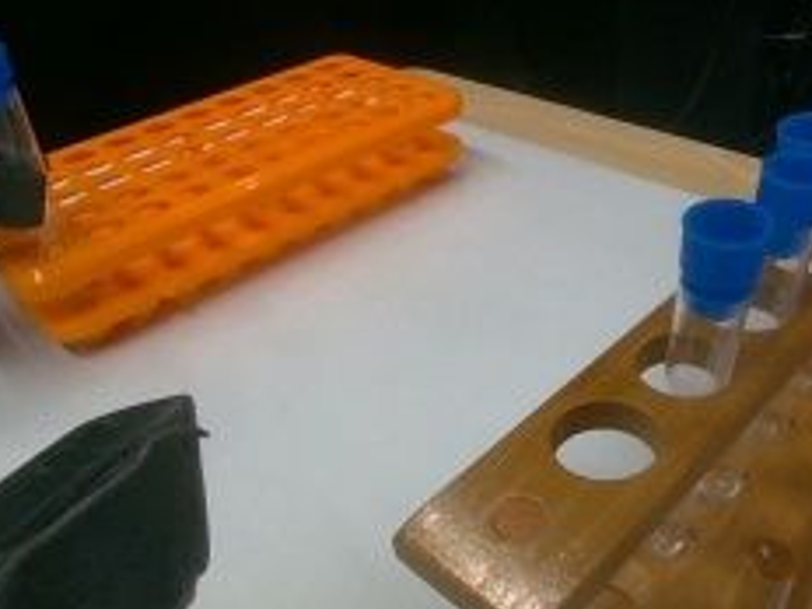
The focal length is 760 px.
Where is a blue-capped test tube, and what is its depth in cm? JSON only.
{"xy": [726, 225], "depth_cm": 14.6}
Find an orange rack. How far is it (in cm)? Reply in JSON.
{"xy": [211, 183], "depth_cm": 35.6}
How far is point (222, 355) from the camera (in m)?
0.33
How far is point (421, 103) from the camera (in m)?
0.41
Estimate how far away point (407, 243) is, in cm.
39.2
